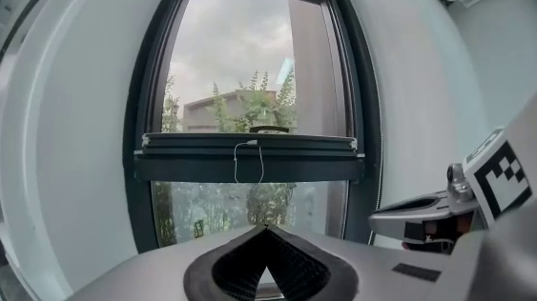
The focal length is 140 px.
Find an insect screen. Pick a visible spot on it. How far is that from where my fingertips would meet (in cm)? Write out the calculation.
Where the fingertips would meet: pixel (275, 221), depth ≈ 11.0 cm
Insect screen: pixel (250, 161), depth ≈ 38.1 cm
Forward = object depth - fingertip depth = 38.1 - 11.0 = 27.1 cm
Right of the fingertips ≈ -4.9 cm
Down from the fingertips ≈ -3.7 cm
Total distance = sqrt(forward^2 + right^2 + down^2) = sqrt(27.1^2 + (-4.9)^2 + (-3.7)^2) = 27.8 cm
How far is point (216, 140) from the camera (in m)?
0.363
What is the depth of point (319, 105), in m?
0.483
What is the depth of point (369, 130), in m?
0.408
